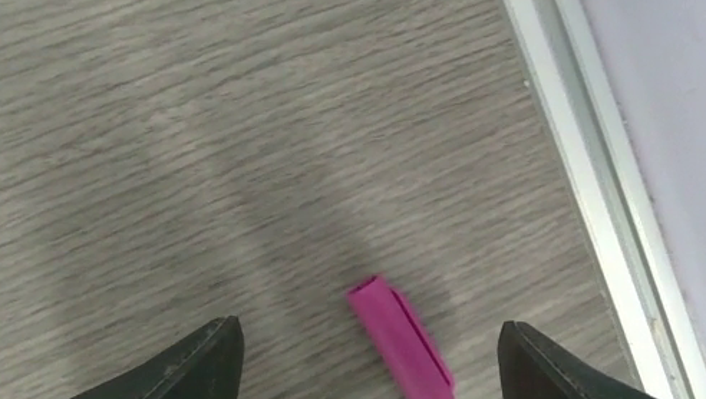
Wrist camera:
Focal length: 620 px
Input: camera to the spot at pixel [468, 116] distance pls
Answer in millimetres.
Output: ~178 mm
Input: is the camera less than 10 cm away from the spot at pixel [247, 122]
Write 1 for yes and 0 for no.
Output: 0
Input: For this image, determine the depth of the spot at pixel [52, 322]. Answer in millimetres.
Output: ~150 mm
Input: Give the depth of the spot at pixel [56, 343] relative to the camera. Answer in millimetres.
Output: ~150 mm
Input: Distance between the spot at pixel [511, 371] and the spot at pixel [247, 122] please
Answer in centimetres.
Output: ~9.0 cm
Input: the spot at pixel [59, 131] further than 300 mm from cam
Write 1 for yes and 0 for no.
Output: 0
